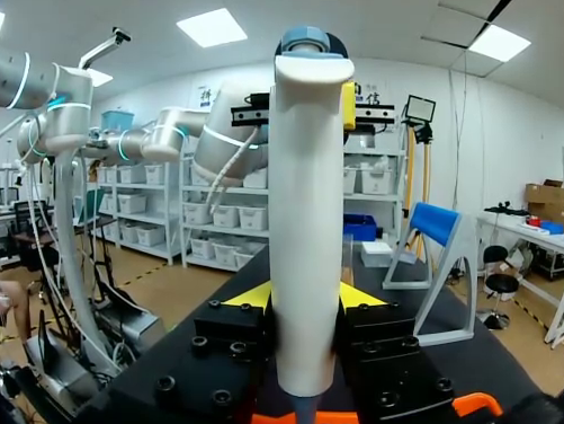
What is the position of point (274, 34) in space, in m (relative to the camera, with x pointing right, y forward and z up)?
(-0.137, 2.046, 1.898)

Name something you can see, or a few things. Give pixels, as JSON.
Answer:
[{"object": "white pipette", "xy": [304, 227]}]

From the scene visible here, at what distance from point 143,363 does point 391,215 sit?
8.777 ft

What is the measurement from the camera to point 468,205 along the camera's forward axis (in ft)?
7.378

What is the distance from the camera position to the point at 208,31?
1.865 metres

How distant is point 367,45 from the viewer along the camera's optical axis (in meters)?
2.046

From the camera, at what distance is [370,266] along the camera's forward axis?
32.65 inches

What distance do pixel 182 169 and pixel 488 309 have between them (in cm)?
343.0

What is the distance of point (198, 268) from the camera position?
104.01 inches

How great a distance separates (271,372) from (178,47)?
319.5cm

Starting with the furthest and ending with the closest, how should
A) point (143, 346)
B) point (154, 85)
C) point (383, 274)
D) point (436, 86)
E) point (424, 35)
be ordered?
point (154, 85) > point (436, 86) > point (424, 35) > point (143, 346) > point (383, 274)

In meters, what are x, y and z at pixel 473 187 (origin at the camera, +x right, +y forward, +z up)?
(2.329, 2.208, 0.261)

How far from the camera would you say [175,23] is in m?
1.679

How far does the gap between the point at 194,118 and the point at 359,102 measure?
2280 mm

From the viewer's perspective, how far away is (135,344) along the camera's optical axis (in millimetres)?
888

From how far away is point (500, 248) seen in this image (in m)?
1.333

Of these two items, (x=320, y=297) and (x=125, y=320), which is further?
(x=125, y=320)

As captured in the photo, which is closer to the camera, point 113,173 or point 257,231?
point 257,231
